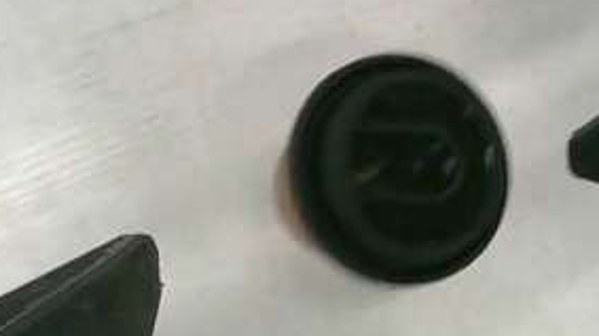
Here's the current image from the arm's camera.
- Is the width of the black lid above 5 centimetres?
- yes
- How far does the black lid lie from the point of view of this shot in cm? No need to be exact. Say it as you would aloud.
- thirty centimetres
